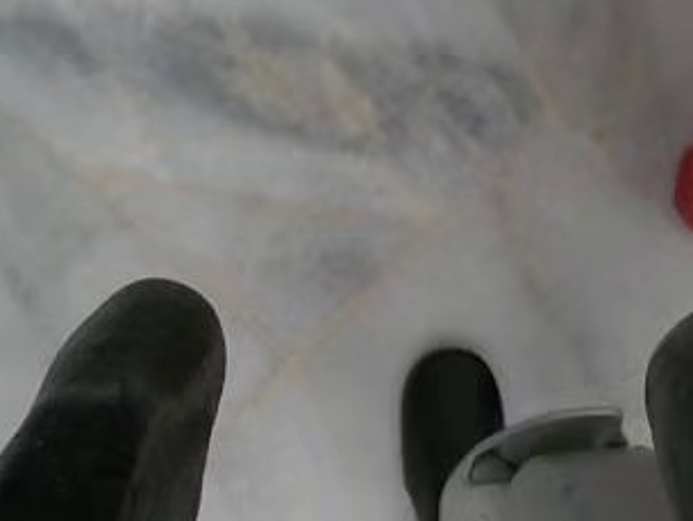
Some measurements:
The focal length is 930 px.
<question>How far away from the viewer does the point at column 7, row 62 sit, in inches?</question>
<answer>24.7 inches</answer>
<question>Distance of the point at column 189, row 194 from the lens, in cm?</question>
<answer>62.4 centimetres</answer>
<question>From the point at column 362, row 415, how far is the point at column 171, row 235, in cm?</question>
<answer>17.8 centimetres</answer>
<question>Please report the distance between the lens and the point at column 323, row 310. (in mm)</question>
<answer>623 millimetres</answer>
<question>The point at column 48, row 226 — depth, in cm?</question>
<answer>62.8 centimetres</answer>
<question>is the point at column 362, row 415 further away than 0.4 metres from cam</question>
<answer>Yes</answer>
